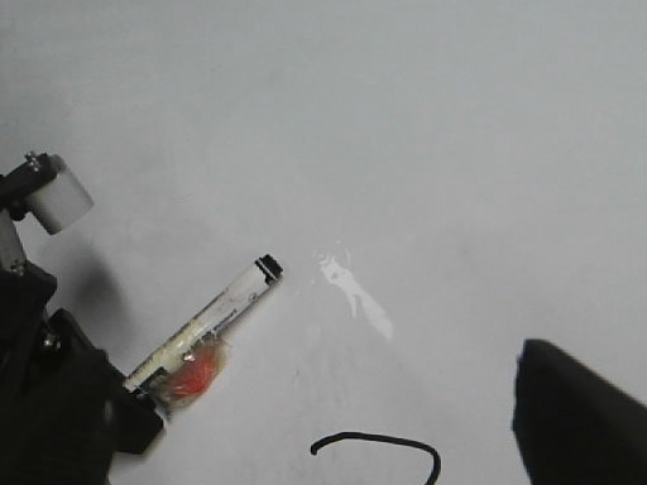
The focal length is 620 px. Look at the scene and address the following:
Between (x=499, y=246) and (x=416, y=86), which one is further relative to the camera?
(x=416, y=86)

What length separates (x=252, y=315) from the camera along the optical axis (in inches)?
13.47

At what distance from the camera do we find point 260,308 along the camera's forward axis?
1.119 feet

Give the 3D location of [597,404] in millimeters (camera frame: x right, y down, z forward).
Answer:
(38, 23, 89)

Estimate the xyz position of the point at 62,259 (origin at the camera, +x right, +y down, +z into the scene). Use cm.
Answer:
(-18.6, 1.2, 44.3)

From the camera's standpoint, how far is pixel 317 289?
32.9 centimetres

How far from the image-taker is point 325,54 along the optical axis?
0.392m

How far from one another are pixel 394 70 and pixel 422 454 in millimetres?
211

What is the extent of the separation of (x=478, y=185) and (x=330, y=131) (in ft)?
0.332

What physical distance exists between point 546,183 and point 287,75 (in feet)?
0.620

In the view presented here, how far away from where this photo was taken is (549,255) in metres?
0.279

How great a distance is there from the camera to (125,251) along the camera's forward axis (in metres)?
0.415

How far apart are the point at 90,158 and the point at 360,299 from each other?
271mm

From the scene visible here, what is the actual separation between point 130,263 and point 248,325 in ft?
0.372

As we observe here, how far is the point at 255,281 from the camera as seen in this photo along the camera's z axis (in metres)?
0.342

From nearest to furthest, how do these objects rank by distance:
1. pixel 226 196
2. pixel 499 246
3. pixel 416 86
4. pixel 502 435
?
pixel 502 435
pixel 499 246
pixel 416 86
pixel 226 196

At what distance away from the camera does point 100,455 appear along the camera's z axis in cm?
10.6

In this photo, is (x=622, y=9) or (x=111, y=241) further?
(x=111, y=241)

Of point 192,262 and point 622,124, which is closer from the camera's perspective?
point 622,124

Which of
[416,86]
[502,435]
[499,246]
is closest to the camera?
[502,435]

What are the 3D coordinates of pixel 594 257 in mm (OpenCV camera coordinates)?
(117, 6, 269)

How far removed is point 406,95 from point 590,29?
0.098 metres

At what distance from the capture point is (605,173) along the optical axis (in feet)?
0.917
